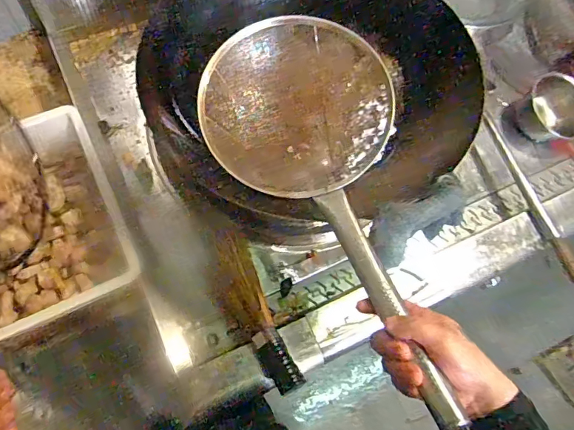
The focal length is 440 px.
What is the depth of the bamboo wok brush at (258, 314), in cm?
68.4
